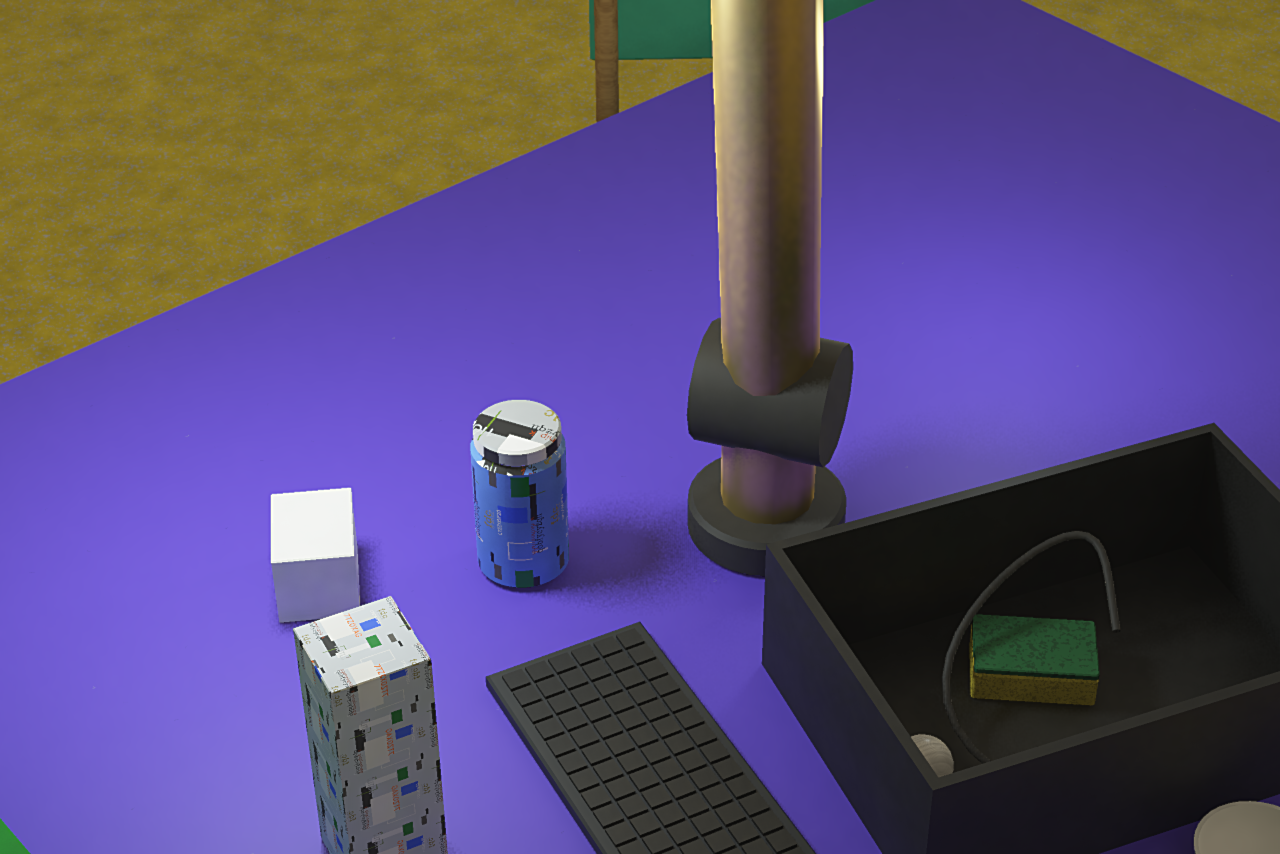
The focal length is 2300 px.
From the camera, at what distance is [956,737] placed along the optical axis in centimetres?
167.6

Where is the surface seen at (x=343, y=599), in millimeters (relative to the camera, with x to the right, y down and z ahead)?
(-229, 133, 1773)

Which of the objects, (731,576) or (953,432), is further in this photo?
(953,432)

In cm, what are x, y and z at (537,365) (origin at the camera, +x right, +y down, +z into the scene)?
(-9.1, -5.5, 204.3)

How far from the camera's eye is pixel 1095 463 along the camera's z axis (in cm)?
174.0

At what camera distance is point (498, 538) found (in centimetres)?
177.7

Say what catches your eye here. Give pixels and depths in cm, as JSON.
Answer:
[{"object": "sponge", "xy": [1033, 659], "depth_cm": 169.4}, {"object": "block", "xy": [314, 554], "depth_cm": 174.8}]

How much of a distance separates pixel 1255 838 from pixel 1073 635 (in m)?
0.207

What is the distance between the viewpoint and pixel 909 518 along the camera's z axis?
1.697 m

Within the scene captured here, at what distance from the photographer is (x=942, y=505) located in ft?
5.586

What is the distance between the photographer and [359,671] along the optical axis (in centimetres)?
145.2

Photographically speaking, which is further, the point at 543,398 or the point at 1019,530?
the point at 543,398

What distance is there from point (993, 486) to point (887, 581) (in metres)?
0.107

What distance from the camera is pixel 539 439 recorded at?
173.5 centimetres

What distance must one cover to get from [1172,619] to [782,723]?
32.4 cm

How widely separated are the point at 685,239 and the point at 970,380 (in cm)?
33.5

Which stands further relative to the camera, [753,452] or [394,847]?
[753,452]

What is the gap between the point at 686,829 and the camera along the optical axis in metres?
1.589
